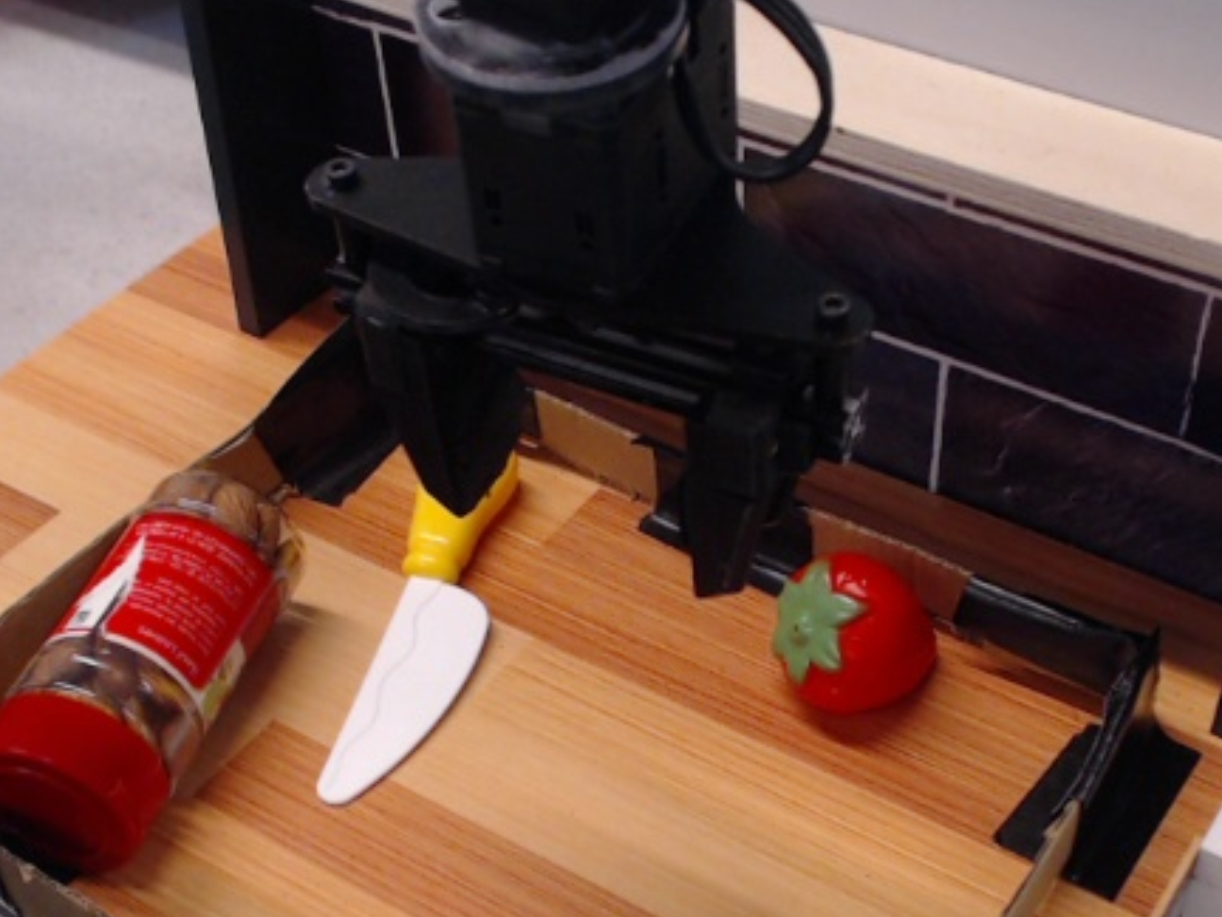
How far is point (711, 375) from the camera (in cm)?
29.4
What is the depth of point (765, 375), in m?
0.284
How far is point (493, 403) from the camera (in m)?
0.337
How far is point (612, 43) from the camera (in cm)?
24.3
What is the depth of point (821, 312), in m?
0.276
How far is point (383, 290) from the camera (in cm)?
30.2
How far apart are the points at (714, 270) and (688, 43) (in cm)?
4.0
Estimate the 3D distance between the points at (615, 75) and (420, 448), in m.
0.103
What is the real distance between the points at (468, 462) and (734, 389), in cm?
7.1
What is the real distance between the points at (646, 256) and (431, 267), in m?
0.048
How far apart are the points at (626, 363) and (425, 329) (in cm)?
3.6
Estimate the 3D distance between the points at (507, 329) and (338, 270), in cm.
3.5
